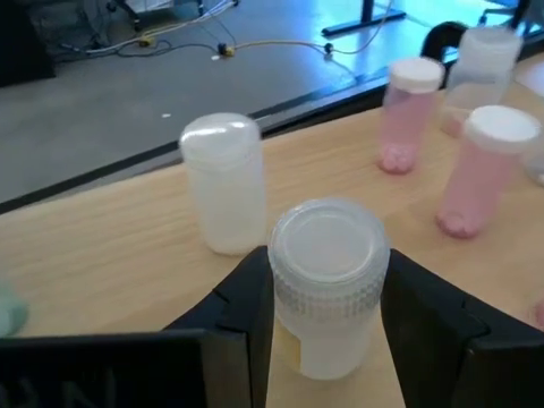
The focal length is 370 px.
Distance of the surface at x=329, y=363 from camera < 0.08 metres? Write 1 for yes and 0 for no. 0
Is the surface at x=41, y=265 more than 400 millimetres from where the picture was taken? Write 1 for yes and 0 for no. 0
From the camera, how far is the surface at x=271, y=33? Roughly 269.7 centimetres.
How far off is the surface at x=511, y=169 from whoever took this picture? Roughly 14.6 centimetres.
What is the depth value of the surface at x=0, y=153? Roughly 180.0 centimetres.
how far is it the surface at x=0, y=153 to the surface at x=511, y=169 Roughly 216.0 centimetres.
